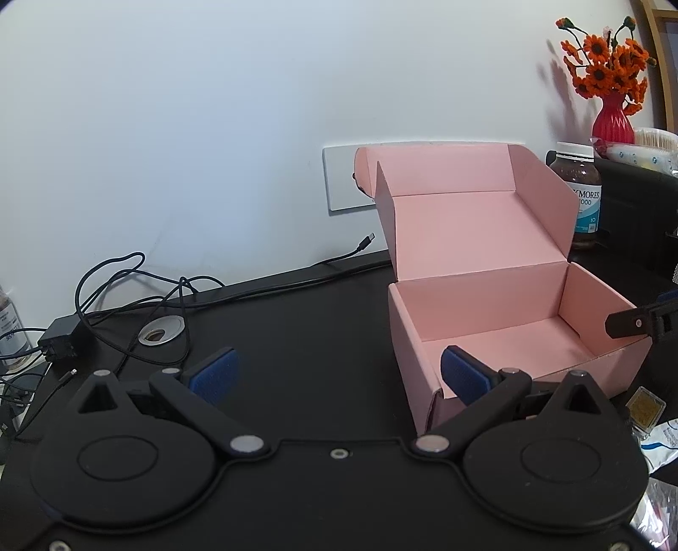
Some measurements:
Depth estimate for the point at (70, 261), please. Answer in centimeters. 32.8
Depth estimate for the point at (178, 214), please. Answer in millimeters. 370
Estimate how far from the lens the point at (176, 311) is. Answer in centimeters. 34.0
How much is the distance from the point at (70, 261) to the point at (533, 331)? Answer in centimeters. 56.3
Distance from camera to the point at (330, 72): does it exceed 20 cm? yes
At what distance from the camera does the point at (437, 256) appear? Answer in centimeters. 23.9
